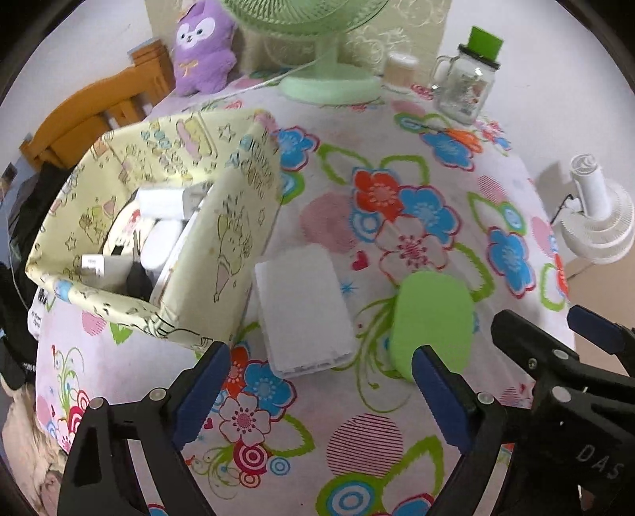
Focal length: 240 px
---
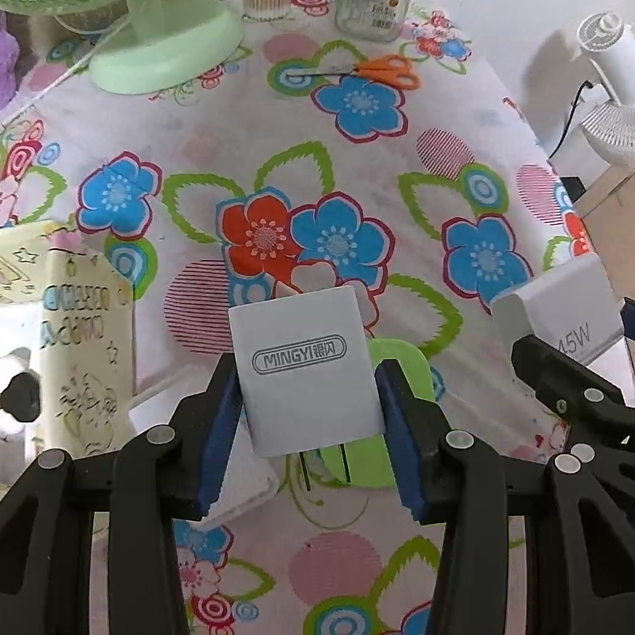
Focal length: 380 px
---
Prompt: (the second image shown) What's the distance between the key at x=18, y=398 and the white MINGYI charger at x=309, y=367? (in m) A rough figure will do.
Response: I'd say 0.20 metres.

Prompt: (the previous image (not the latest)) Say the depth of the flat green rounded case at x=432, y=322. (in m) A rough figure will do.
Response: Depth: 0.18 metres.

